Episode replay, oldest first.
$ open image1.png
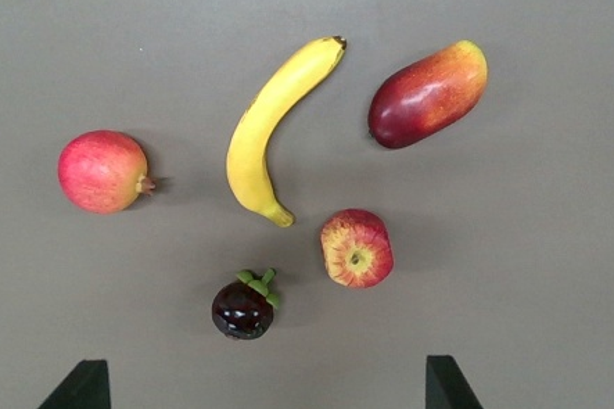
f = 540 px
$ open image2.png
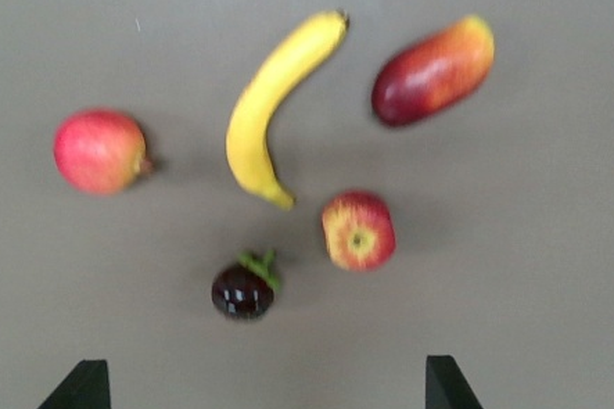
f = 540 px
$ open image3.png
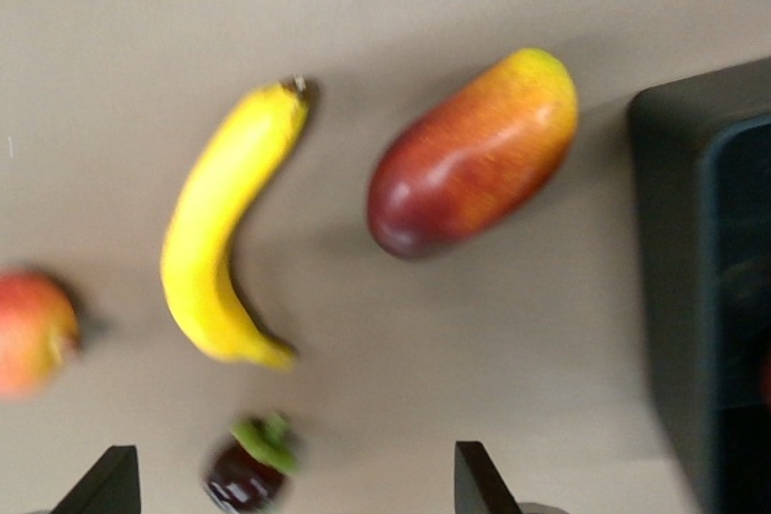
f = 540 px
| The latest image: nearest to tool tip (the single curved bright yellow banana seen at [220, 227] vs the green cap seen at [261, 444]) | The single curved bright yellow banana. |
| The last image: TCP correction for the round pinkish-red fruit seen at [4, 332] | Left: 187 millimeters, up: 1 millimeter. |
